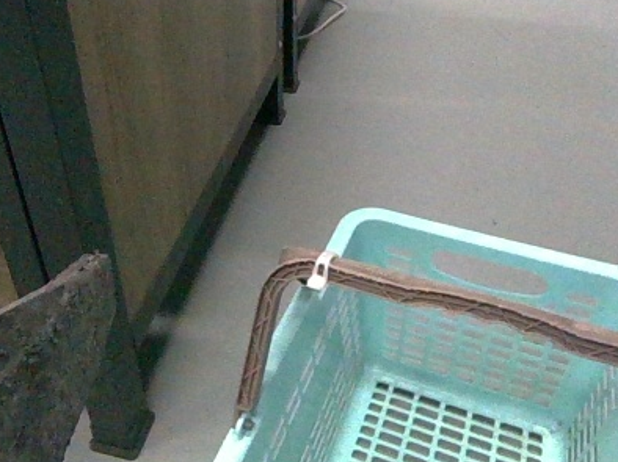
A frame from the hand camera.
**You're trying to reach the brown handle at <612, 348>. Move left or right?**
Right

**Teleop check — nudging the hand 8 cm forward, would it still be short of the brown handle at <612, 348>? Return a boolean.**
True

**Is moving up or moving down in the wrist cam view what aims the gripper at the brown handle at <612, 348>?**
Down

